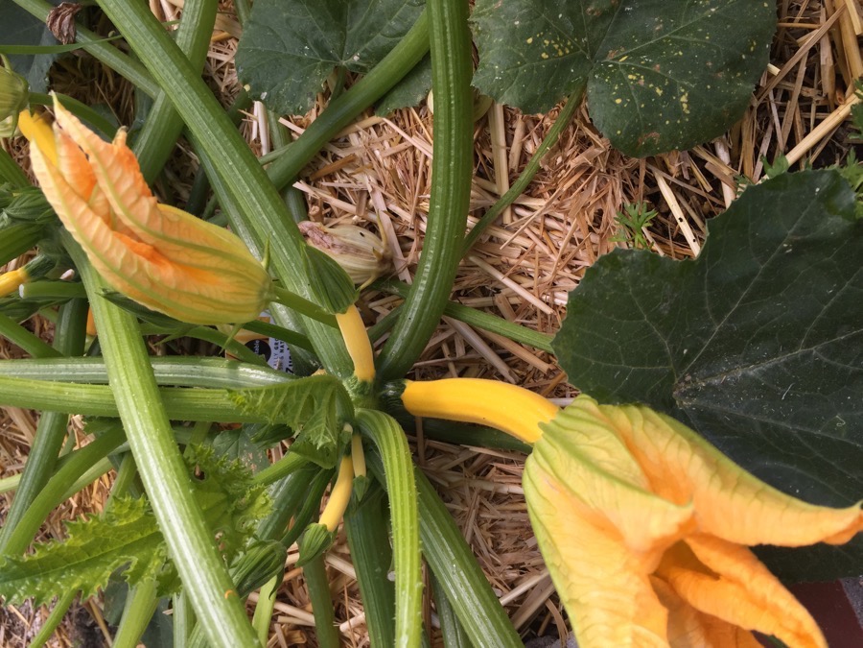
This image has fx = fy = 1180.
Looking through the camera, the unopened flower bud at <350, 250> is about 729 millimetres away.
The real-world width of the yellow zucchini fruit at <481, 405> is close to 23 millimetres.
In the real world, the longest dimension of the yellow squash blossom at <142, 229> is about 128 millimetres.
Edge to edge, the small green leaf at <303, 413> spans 40 millimetres.
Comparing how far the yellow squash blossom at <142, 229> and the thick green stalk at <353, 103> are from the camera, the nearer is the yellow squash blossom.
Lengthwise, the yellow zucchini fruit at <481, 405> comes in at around 83 millimetres.
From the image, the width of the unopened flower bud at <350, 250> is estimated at 27 millimetres.
